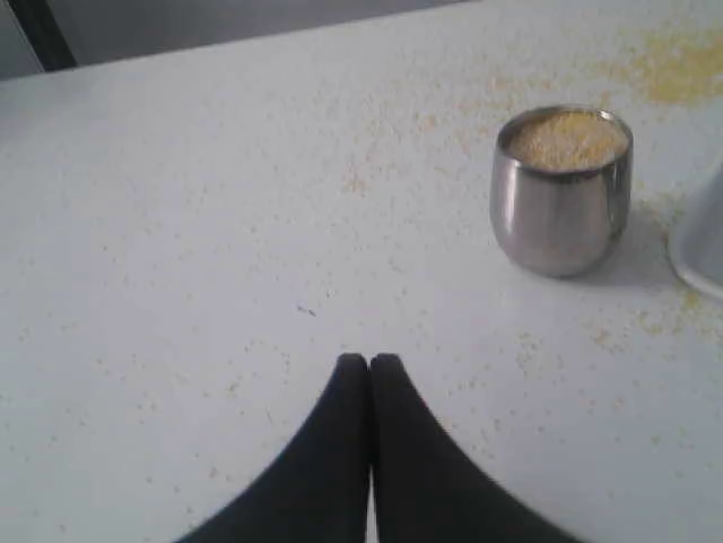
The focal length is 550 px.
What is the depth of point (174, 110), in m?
0.558
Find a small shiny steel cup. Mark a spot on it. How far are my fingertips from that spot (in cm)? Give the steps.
Where the fingertips would meet: at (367, 394), depth ≈ 12.0 cm
Small shiny steel cup: at (558, 221), depth ≈ 28.6 cm
Ahead = object depth - fingertip depth = 28.6 - 12.0 = 16.6 cm
Right of the fingertips ≈ 10.0 cm
Down from the fingertips ≈ -4.5 cm
Total distance = √(ahead² + right² + down²) = √(16.6² + 10.0² + (-4.5)²) = 19.9 cm
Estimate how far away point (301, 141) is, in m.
0.478
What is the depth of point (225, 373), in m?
0.299
